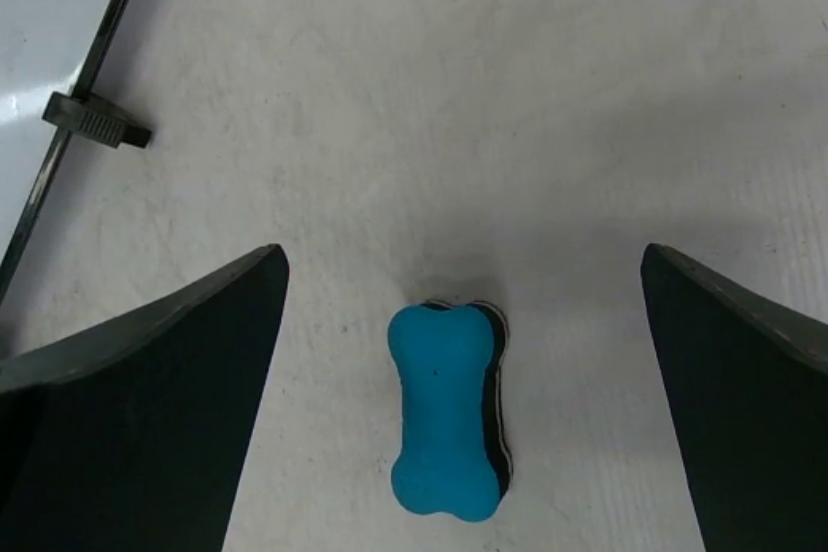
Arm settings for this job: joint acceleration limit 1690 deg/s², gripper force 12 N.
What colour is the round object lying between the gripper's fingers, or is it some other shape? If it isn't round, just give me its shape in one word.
Bone
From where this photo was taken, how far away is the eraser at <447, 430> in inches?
From the viewpoint of this photo, the eraser at <447, 430> is 8.1 inches away.
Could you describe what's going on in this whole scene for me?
A gripper's two dark fingers reach in from either side over a pale, scuffed surface. A blue bone-shaped item with a dark layer underneath lies between them. In the upper left corner, a black cable tie is fastened around a dark rod or edge beside a paler, shiny area.
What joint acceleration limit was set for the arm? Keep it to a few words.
1690 deg/s²
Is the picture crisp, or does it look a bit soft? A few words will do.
A bit soft and grainy
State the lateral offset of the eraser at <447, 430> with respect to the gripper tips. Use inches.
The left-right offset of the eraser at <447, 430> with respect to the end effector is 0.2 inches to the left.
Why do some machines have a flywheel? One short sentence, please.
A flywheel stores rotational energy to keep a machine's speed steady.
